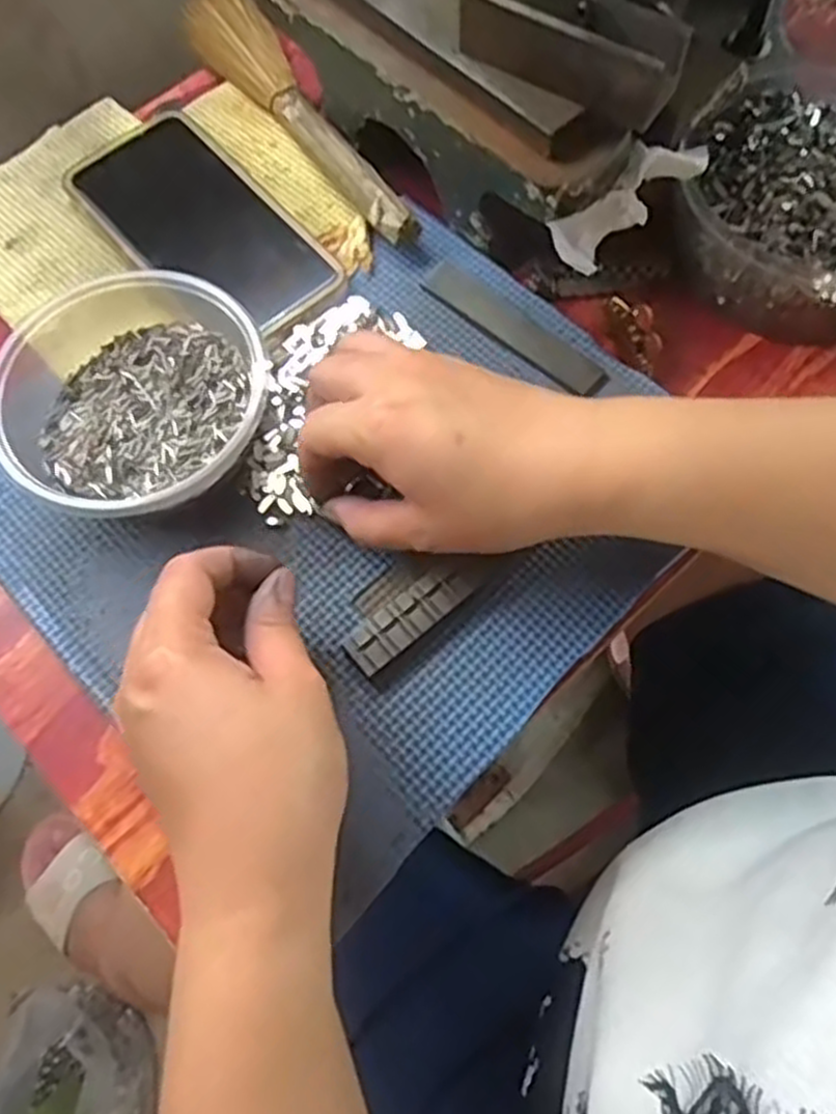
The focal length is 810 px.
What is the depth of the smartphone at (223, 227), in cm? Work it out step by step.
Opposite edges: (113, 143), (294, 324)
Actual size across the line of sight ~ 12.8 cm
Size in the image = sqrt((294 - 113)**2 + (324 - 143)**2) = 256 px
Distance = focal length * actual size / size in the image = 810 * 12.8 / 256 = 40.5 cm
